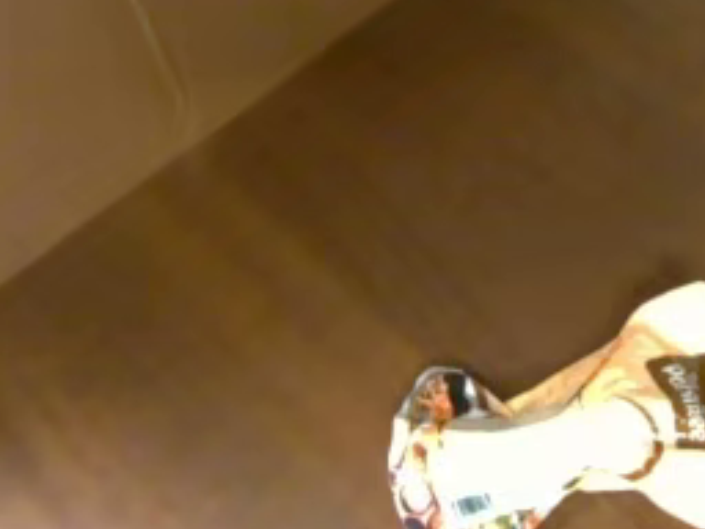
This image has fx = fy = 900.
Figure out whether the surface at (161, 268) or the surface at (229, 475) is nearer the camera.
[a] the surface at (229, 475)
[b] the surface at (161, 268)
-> a
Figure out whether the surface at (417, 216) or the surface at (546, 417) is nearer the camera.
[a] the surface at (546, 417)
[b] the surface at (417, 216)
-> a
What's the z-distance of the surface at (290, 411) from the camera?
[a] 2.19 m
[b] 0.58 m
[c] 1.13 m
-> b
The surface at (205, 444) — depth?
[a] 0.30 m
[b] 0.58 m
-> b
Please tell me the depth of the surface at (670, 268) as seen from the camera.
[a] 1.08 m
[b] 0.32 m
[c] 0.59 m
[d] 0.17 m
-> c
